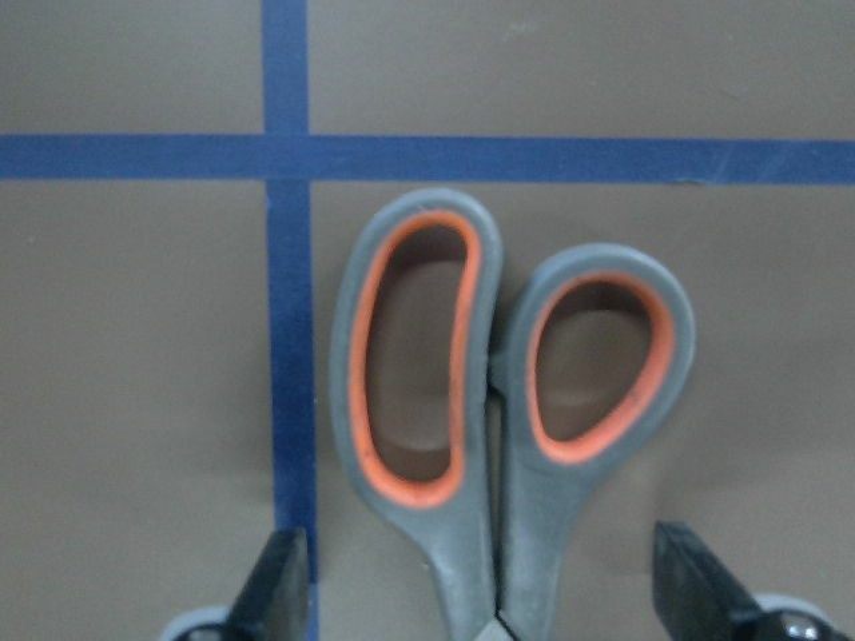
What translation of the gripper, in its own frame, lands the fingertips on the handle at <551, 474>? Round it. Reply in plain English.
I can touch the handle at <551, 474> with my fingertips by moving 0.01 metres right, 0.03 metres up and 0.02 metres back.
